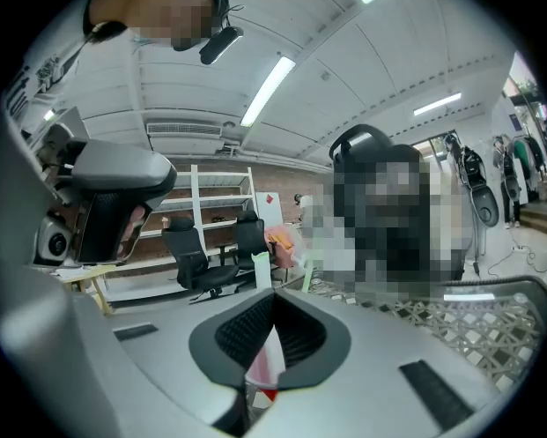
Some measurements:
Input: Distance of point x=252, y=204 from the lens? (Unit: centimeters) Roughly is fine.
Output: 231 centimeters
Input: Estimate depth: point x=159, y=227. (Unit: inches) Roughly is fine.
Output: 74 inches
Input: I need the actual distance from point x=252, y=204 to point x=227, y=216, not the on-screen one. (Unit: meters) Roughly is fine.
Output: 0.61 meters
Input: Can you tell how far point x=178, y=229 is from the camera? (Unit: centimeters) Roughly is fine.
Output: 134 centimeters
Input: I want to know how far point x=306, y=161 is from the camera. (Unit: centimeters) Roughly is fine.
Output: 344 centimeters
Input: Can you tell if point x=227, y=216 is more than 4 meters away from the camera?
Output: no
